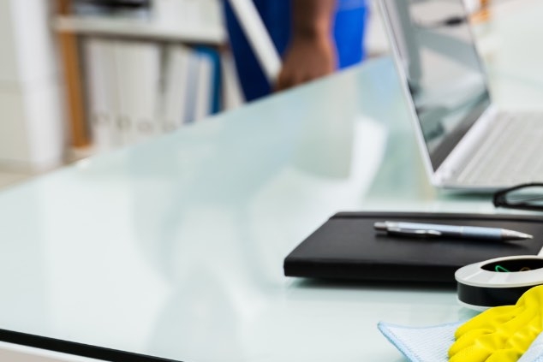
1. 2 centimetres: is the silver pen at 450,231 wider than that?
No.
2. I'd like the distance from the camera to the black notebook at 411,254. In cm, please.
125.9 centimetres.
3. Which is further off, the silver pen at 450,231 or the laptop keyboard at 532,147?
The laptop keyboard.
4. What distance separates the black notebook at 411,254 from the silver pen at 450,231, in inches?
1.8 inches.
